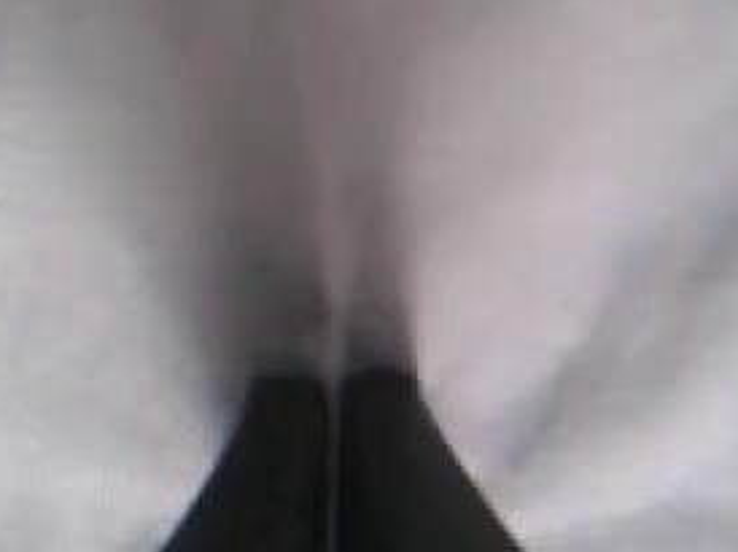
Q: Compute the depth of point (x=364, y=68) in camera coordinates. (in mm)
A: Roughly 116 millimetres from the viewpoint.
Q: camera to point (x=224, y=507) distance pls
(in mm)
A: Depth: 95 millimetres.
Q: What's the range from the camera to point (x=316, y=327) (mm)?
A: It's 127 millimetres away.
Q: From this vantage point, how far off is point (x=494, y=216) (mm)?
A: I'd estimate 122 millimetres.
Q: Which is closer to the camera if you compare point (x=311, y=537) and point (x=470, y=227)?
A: Looks like point (x=311, y=537).
